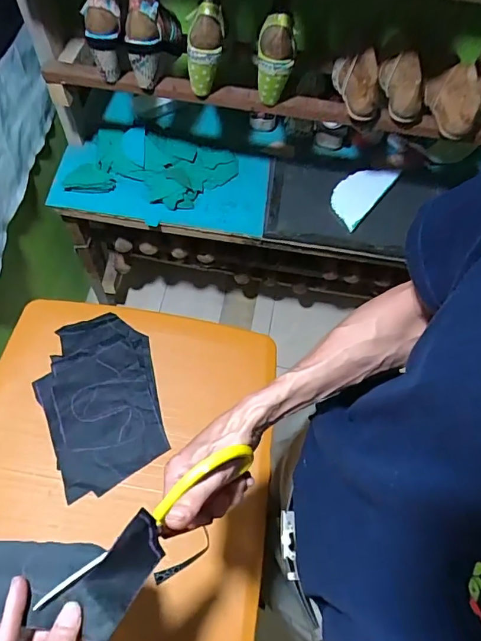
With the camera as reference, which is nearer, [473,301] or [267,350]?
[473,301]

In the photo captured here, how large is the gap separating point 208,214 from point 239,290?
1.986 feet

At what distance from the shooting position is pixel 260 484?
2.296 ft

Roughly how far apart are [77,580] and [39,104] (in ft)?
3.390

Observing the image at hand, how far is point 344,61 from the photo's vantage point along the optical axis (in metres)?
0.955

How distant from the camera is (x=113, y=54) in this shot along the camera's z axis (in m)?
0.793

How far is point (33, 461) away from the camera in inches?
27.19

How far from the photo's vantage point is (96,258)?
1363mm

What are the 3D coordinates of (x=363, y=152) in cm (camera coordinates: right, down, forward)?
(33.0, -45.3, 123.2)

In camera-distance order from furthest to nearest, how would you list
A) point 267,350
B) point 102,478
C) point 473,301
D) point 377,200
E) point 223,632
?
point 377,200 > point 267,350 > point 102,478 > point 223,632 > point 473,301

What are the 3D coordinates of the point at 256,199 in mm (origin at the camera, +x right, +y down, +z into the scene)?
(38, -305, 1137)

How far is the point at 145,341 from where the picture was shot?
0.791m

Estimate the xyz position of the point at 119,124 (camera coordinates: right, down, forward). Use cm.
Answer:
(-30.4, -49.2, 111.3)

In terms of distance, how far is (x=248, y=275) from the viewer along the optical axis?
144.7cm

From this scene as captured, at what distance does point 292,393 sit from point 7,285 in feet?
3.354

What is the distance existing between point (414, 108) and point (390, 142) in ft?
1.302

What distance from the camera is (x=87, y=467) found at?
69.2 cm

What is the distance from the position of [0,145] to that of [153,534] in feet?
2.751

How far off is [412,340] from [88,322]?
22.02 inches

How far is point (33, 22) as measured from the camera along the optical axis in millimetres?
861

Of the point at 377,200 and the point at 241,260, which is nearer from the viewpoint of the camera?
the point at 377,200

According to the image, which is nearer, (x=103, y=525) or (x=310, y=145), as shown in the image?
(x=103, y=525)

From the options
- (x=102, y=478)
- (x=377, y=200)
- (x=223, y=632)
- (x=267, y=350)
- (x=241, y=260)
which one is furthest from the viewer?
(x=241, y=260)
